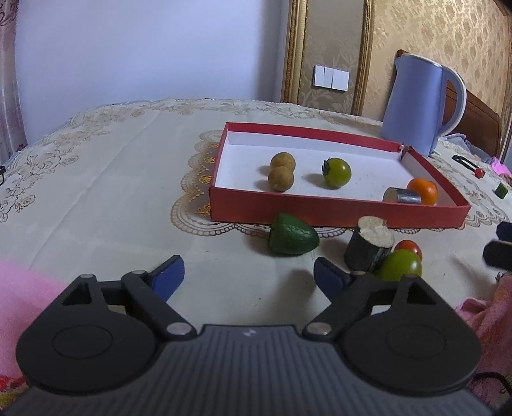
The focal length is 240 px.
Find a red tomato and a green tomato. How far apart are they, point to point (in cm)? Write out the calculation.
Red tomato: at (404, 243), depth ~ 16.3 cm
Green tomato: at (336, 171), depth ~ 24.6 cm
Offset across the image ~ 7.4 cm
Depth offset = 24.6 - 16.3 = 8.3 cm
Distance = sqrt(offset across the image**2 + depth offset**2) = sqrt(7.4**2 + 8.3**2) = 11.1 cm
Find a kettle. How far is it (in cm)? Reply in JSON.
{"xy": [413, 116], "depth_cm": 41.2}
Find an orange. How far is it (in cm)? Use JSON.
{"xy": [427, 189], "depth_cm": 22.5}
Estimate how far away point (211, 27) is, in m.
0.732
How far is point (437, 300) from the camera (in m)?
0.062
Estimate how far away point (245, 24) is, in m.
0.749
